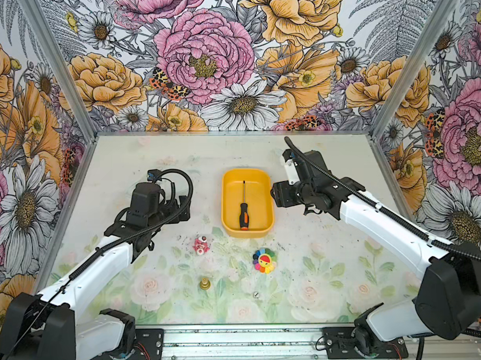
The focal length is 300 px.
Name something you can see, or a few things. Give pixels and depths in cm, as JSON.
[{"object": "multicolour round toy", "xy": [264, 259], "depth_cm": 88.0}, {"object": "small pink toy", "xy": [201, 247], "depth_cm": 88.0}]
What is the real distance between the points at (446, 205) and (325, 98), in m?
0.532
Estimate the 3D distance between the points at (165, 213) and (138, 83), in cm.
55.8
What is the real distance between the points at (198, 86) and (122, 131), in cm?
41.0
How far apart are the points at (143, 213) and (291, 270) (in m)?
0.484
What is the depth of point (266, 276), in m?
0.870
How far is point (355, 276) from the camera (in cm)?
86.9
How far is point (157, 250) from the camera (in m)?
0.919
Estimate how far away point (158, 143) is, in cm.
122.1
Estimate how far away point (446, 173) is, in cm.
89.6
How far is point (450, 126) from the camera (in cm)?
87.9
